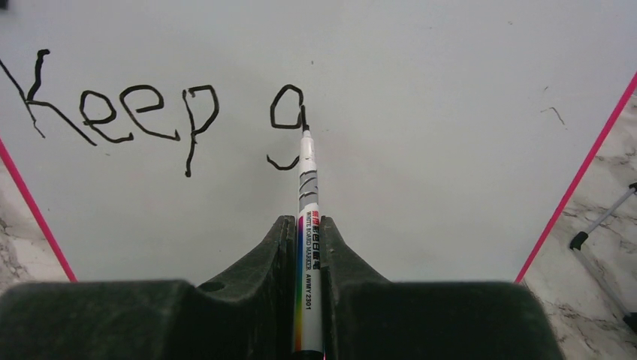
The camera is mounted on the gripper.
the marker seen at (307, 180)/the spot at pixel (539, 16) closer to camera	The marker seen at (307, 180).
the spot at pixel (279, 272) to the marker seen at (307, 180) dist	7.6cm.
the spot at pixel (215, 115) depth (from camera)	20.9cm.
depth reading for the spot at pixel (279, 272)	8.7cm.
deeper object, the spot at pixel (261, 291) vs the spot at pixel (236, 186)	The spot at pixel (236, 186).
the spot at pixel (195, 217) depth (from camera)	25.3cm.
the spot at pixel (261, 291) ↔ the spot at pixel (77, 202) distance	24.1cm.
